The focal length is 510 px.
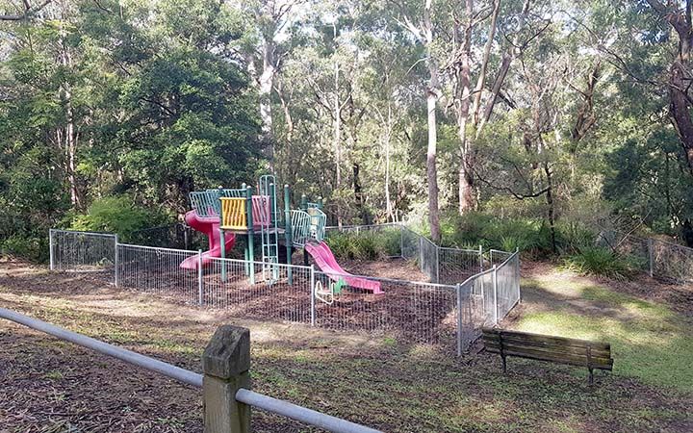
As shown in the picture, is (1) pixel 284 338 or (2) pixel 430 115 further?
(2) pixel 430 115

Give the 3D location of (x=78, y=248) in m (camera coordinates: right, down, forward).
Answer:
(-7.57, 0.91, 14.34)

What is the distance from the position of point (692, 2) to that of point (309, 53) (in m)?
17.6

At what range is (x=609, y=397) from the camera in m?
6.90

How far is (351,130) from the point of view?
1114 inches

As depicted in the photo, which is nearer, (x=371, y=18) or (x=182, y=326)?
(x=182, y=326)

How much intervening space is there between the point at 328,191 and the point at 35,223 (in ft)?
53.6

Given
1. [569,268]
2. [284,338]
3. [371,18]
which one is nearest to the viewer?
[284,338]

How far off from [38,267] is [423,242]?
38.0 ft

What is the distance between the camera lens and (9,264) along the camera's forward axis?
51.0ft

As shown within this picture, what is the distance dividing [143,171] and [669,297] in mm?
17210

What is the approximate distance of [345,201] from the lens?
27531mm

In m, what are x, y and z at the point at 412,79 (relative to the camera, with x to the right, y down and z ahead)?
(3.64, -7.57, 28.02)

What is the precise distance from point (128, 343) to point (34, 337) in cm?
125

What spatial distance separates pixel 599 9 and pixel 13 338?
73.1ft

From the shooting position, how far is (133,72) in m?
20.2

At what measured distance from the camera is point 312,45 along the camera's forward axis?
29.5 meters

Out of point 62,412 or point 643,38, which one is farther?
point 643,38

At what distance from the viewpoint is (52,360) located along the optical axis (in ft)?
14.7

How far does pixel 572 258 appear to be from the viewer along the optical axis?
1694cm

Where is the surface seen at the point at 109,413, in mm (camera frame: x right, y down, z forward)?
(-1550, 1286, 3316)

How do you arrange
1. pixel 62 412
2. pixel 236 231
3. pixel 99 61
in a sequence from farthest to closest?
1. pixel 99 61
2. pixel 236 231
3. pixel 62 412

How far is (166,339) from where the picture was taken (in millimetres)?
7672
